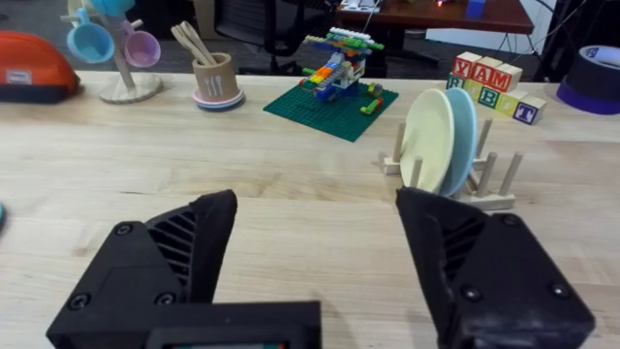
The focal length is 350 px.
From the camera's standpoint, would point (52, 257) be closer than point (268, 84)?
Yes

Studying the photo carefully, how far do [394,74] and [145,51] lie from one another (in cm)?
211.0

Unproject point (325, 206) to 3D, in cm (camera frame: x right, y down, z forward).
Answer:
(1.3, 4.2, 39.4)

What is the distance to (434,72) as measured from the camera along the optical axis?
2500 millimetres

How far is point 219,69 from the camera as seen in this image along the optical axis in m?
0.52

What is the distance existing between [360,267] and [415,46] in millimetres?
2890

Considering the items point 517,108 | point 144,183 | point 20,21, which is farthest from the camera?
point 20,21

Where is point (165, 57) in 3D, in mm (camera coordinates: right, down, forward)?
(-1147, -860, 2724)

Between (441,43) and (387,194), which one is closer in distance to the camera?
(387,194)

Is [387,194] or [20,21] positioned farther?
[20,21]

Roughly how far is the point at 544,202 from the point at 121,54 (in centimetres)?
62.1

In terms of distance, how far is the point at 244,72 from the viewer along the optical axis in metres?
2.49

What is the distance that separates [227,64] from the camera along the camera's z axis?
0.53 metres

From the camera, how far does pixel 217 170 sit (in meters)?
0.44

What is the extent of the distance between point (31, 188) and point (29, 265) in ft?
0.41

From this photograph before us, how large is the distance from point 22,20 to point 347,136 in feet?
15.47

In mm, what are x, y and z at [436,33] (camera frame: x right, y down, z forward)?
(1002, -1118, 2911)

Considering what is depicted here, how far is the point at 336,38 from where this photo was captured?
51.9 centimetres

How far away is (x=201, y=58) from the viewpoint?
53.4 cm

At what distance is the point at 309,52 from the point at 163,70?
1068 mm

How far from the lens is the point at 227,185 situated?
16.57 inches

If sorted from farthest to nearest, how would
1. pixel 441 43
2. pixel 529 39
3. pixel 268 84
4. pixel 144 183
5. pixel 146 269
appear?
pixel 441 43 → pixel 529 39 → pixel 268 84 → pixel 144 183 → pixel 146 269

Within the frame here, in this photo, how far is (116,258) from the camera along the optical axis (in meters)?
0.12
